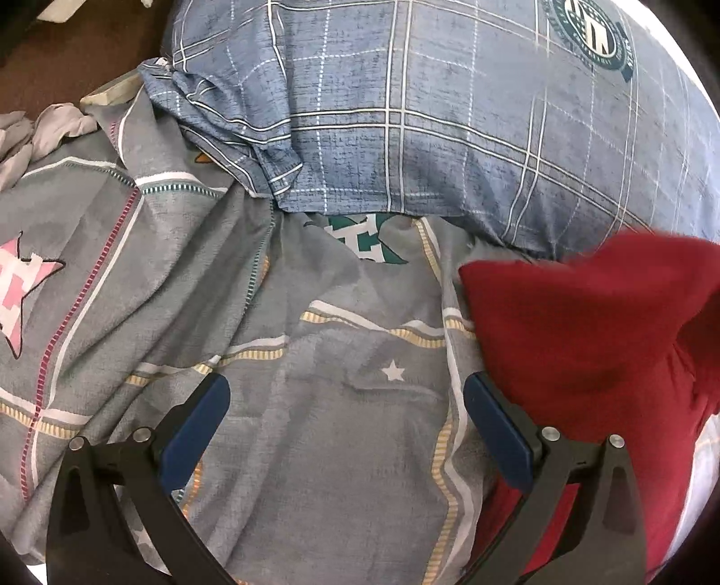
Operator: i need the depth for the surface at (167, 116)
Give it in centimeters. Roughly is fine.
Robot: around 19 centimeters
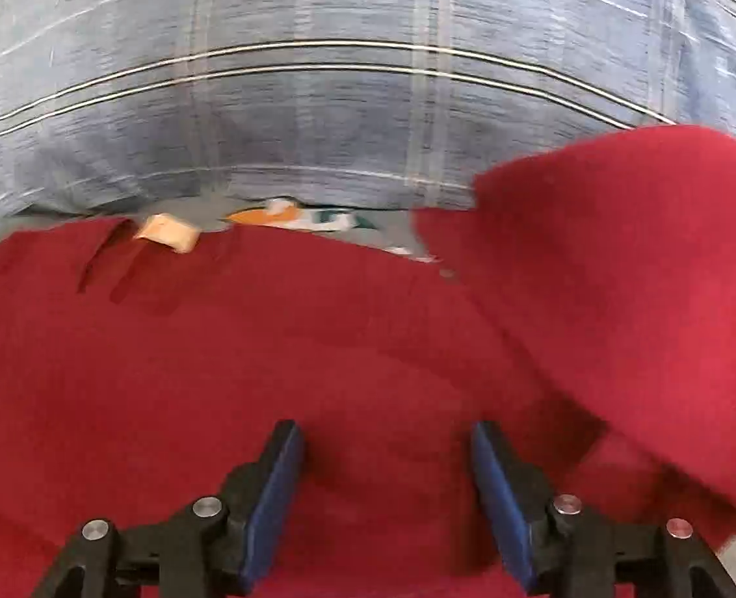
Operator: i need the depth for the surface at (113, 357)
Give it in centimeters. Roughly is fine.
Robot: around 15 centimeters
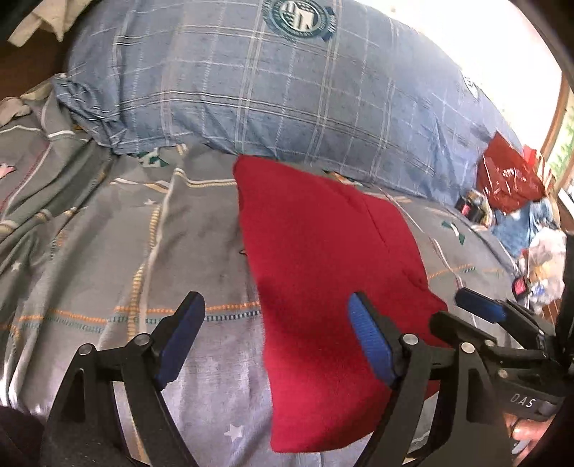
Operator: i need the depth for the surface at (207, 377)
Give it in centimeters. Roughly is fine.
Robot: around 14 centimeters
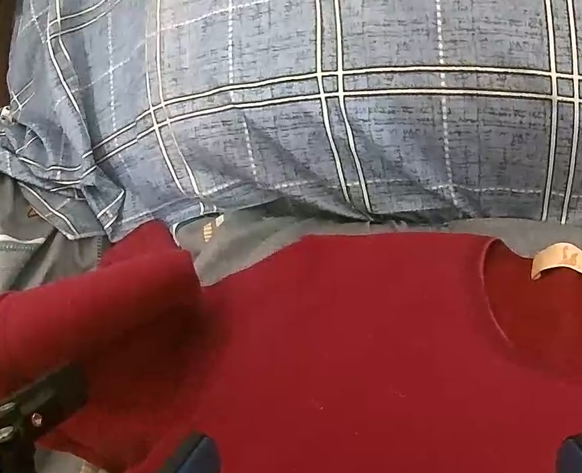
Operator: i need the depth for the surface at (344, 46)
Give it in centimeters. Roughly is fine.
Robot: around 25 centimeters
